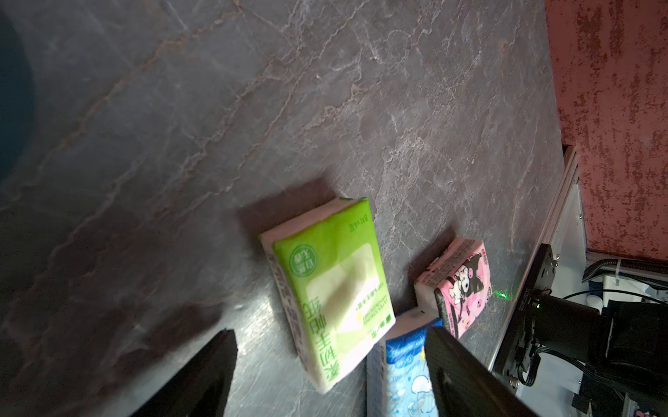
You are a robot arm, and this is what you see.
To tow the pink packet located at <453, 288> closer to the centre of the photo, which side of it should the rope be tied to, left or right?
Left

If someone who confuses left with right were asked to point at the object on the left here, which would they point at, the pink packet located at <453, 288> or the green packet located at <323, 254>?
The pink packet

